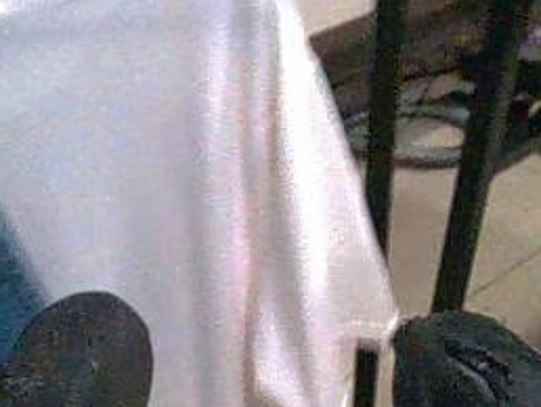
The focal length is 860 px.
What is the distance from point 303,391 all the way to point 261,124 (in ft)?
0.53

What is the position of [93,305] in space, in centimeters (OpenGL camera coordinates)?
(-1.9, -1.1, -9.0)

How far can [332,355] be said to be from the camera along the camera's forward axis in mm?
490

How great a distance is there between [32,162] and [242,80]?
0.11 metres

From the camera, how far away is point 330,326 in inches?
19.09

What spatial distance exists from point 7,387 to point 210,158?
1.154 ft

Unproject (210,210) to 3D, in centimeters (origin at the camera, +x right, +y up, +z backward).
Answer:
(-3.1, -0.4, -43.9)

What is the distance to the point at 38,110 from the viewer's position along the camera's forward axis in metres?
0.40

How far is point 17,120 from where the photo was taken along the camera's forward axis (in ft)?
1.32

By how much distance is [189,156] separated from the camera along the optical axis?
16.64 inches

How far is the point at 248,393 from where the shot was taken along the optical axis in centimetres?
49.6

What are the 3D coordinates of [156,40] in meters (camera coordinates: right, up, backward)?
(-0.052, 0.072, -0.391)

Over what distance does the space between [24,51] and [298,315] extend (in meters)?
0.20

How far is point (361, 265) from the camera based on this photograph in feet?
1.55

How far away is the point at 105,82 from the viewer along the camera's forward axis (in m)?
0.40

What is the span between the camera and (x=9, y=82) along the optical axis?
1.285ft

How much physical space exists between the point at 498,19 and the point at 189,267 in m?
0.36
